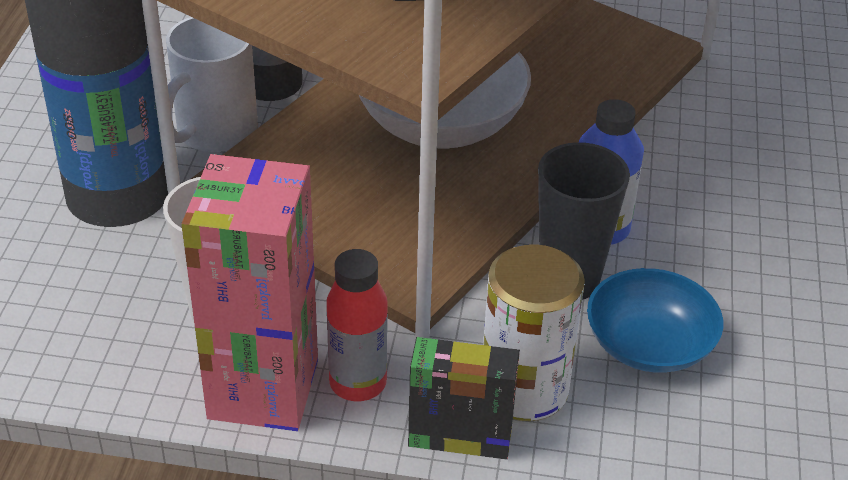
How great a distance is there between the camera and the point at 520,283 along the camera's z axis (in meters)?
0.943

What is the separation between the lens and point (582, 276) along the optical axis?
3.126 ft

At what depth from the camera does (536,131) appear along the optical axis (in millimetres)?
1239

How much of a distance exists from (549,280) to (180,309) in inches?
12.27

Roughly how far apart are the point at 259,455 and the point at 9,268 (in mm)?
284

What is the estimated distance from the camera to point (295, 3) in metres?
1.011

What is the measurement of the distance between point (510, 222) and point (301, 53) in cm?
26.7

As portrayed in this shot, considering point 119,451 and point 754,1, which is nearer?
point 119,451

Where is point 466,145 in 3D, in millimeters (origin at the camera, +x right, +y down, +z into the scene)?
(37, -82, 1201)

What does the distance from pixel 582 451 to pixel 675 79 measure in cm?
45.7

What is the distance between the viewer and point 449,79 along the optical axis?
3.108ft

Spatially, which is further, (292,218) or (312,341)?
(312,341)

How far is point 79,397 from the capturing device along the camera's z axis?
1.019 meters

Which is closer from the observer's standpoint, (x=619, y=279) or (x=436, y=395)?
(x=436, y=395)

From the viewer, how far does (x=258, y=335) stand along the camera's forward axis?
3.068 feet

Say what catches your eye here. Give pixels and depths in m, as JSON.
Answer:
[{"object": "bottle", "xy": [357, 328], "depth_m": 0.969}, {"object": "bowl", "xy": [654, 319], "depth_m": 1.085}]

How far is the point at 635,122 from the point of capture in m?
1.269

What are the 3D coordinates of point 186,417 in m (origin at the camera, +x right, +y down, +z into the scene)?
(-0.173, 0.129, 1.007)
